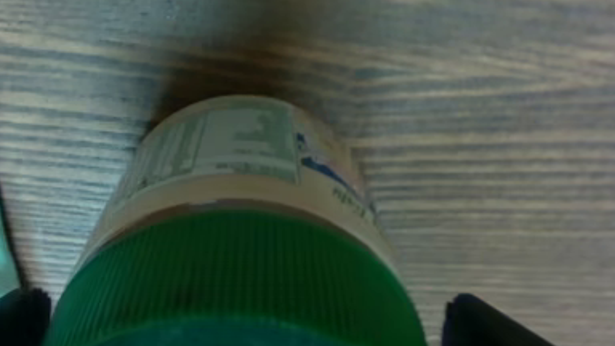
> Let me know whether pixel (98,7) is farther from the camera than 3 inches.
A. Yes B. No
A
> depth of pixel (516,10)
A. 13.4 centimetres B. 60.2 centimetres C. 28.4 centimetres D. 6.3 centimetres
A
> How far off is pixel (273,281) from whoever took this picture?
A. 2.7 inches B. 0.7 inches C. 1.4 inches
A
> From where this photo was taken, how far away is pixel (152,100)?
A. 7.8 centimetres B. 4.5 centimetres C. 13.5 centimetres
C
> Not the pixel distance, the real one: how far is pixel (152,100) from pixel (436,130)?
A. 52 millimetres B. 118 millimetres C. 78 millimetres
C
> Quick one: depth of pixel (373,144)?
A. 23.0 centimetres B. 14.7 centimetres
B
